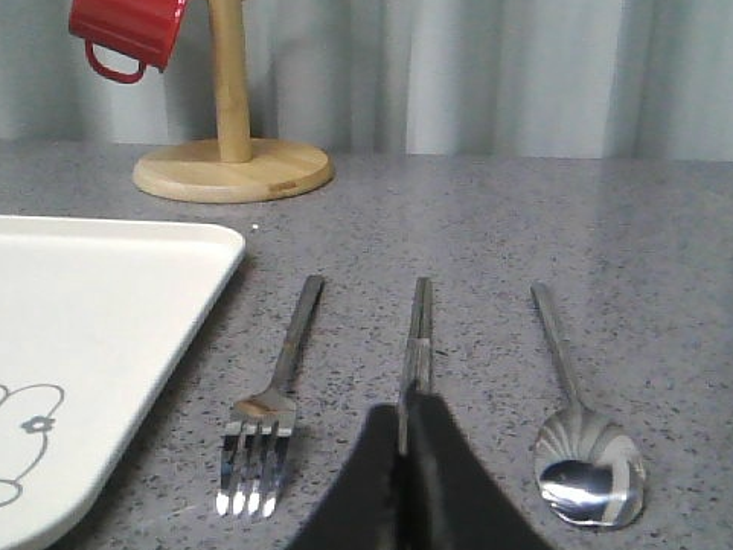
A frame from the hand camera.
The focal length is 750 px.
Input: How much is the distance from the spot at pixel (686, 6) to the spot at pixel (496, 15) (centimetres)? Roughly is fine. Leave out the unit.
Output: 15
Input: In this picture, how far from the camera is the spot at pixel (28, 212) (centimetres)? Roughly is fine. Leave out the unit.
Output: 50
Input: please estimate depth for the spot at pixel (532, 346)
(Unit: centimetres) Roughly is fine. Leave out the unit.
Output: 35
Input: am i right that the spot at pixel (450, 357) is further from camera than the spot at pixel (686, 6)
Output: Nope.
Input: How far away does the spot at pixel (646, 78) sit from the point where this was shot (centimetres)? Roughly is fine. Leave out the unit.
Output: 63
